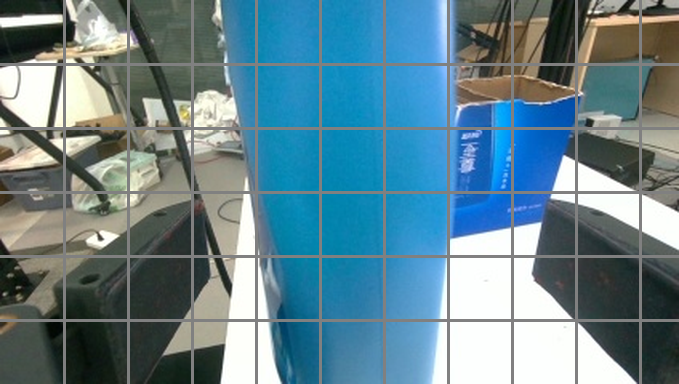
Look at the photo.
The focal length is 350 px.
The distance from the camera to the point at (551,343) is 1.1 ft.
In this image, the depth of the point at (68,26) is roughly 8.3 ft.
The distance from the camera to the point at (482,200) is 1.5 ft.
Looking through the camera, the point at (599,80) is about 8.0 ft away.
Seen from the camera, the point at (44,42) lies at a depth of 7.6 ft.
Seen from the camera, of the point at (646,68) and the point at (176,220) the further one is the point at (646,68).
